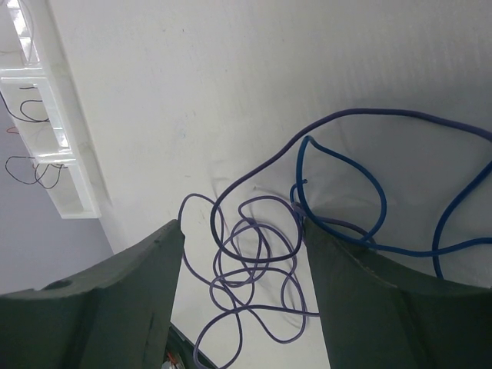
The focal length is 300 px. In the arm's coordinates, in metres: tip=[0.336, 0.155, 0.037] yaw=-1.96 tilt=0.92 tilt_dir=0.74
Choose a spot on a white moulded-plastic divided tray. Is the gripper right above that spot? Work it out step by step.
White moulded-plastic divided tray: pixel (33, 61)
Spot straight below the gripper: (280, 205)
Offset right in the image: about -0.391 m
Offset up in the image: about 0.039 m
Image right, in the arm's axes = (cos(yaw), sin(yaw)) = (cos(-1.96), sin(-1.96)) = (-0.379, -0.925)
Image up, in the arm's axes = (-sin(yaw), cos(yaw)) = (0.925, -0.379)
Move = offset right * image right + offset up * image up = -0.391 * (-0.379, -0.925) + 0.039 * (0.925, -0.379) = (0.184, 0.347) m
Goal = tip + move = (0.336, 0.155) + (0.184, 0.347) = (0.520, 0.502) m
Length of the move = sqrt(0.184^2 + 0.347^2) = 0.393 m
Lined up (within 0.02 m)? 0.393 >= 0.02, so no
